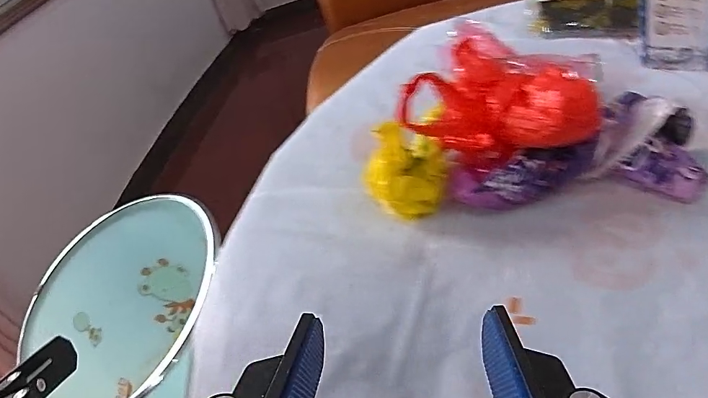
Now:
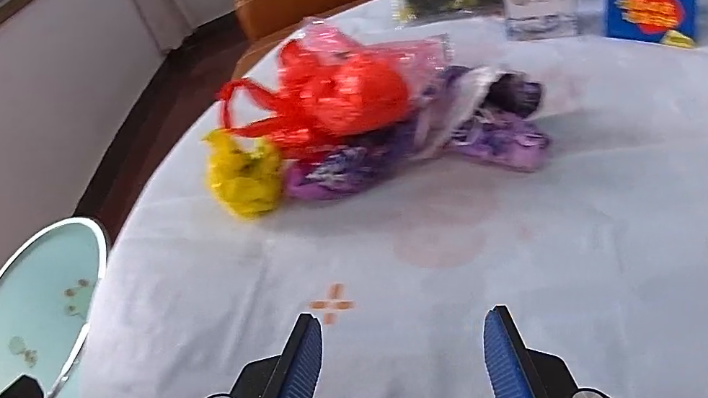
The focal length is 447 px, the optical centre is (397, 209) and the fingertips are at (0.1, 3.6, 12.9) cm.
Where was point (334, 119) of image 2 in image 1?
[527, 130]
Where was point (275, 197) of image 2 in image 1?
[437, 201]
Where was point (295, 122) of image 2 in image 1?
[475, 127]
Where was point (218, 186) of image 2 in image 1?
[384, 183]
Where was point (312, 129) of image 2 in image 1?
[493, 135]
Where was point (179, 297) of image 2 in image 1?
[329, 297]
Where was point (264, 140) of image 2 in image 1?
[435, 140]
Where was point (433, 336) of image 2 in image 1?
[616, 356]
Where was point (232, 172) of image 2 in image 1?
[399, 170]
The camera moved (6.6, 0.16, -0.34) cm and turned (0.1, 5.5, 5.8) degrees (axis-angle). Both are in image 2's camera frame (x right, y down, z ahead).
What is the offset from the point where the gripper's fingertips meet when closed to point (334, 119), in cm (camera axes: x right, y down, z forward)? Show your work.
Match in image 1: (527, 130)
Lens distortion: small
Without the rotation = (527, 130) rotated by (-0.1, -5.5, -5.8) degrees = (473, 122)
Parallax in x = 473 − 334 = 139 px
Pixels from centre = 473 − 397 = 76 px
Depth = (focal length × move right − pixels from centre × move ahead) / parallax = (447 × 6.6 − 76 × (-0.34)) / 139 = (2950.2 − (-25.84)) / 139 = 2976.04 / 139 = 21.4 cm
Right of the camera = (x − centre x) × depth / focal length = (334 − 397) × 21.4 / 447 = -3.0 cm
Down from the camera = (y − centre y) × depth / focal length = (119 − 209) × 21.4 / 447 = -4.3 cm
Offset = (right, down, depth) − fingertips = (-3.0, -4.3, 21.4) − (0.1, 3.6, 12.9) = (-3.1, -7.9, 8.5) cm
Between the fingers? no
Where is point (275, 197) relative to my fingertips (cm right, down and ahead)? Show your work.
Match in image 1: (437, 201)
Lens distortion: small
Without the rotation = (437, 201) rotated by (-0.1, -5.5, -5.8) degrees = (393, 200)
Parallax in x = 393 − 275 = 118 px
Pixels from centre = 393 − 397 = -4 px
Depth = (focal length × move right − pixels from centre × move ahead) / parallax = (447 × 6.6 − (-4) × (-0.34)) / 118 = (2950.2 − 1.36) / 118 = 2948.84 / 118 = 25.0 cm
Right of the camera ≈ -7.0 cm
Down from the camera ≈ -0.7 cm
Offset = (right, down, depth) − fingertips = (-7.0, -0.7, 25.0) − (0.1, 3.6, 12.9) = (-7.1, -4.3, 12.1) cm
Between the fingers? no
